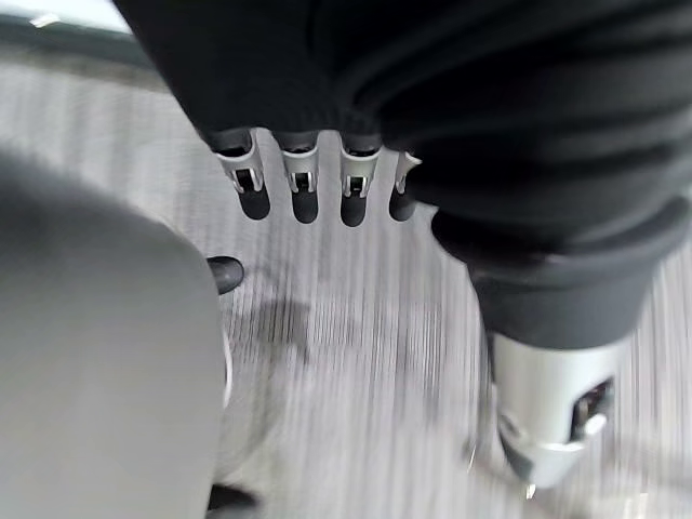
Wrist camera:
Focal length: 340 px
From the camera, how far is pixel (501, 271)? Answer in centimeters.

5.7

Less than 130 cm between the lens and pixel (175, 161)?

yep

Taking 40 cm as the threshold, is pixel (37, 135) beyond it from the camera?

yep

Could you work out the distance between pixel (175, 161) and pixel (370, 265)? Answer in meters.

0.385

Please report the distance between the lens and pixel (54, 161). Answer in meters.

0.525

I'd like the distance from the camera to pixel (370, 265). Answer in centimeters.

64.3

